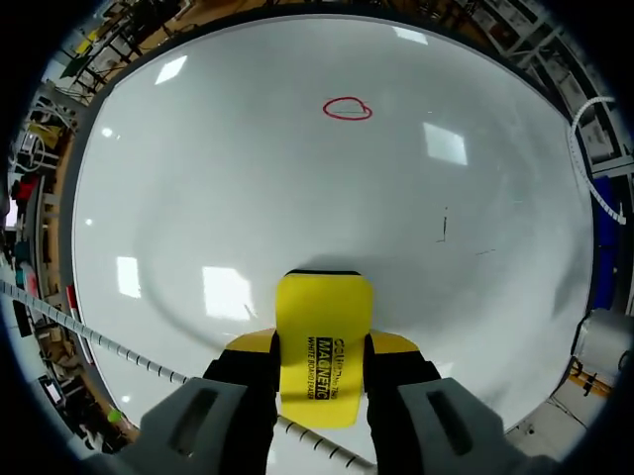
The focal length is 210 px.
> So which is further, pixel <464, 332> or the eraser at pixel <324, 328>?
pixel <464, 332>
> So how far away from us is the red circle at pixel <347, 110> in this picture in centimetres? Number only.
12.6
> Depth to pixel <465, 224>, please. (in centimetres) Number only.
12.5
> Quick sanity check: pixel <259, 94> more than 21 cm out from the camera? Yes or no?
no
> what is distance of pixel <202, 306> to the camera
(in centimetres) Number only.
12.7
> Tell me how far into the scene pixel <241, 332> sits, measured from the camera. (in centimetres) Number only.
12.7
